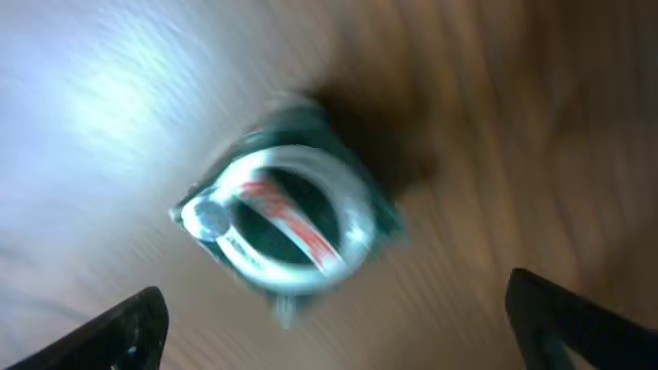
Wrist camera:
1. What is the true 3D distance from the point at column 380, row 332 to the point at column 308, row 303 in millimeters? Reply in plain English.
49 millimeters or so.
2. What's the spatial distance between the point at column 171, row 192 and the point at column 474, row 253 in millimeters? Reply in plain English.
About 148 millimeters apart.
3. I'd like to know which is nearer the camera: the point at column 171, row 192 or the point at column 380, row 332. Reply in plain English.
Going with the point at column 171, row 192.
4. Give the depth of the point at column 24, row 199 relative to the camera. Measure in millimeters. Reply in plain English.
147 millimeters, roughly.
